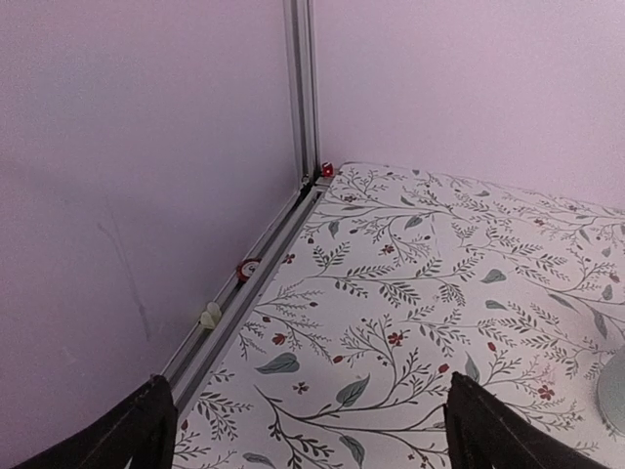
Camera-to-spot at (79, 175) range? Measure in centimeters. Answer in JSON.
Answer:
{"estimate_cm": 18.2}
Can you measure the spot at (498, 307) to the spot at (446, 319)? Measure in centimeters. Answer in JSON.
Answer:
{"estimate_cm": 5.7}
What's the z-distance of the spot at (363, 144) from the camera? Measure in centimeters. Answer in JSON.
Answer:
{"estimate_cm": 49.9}
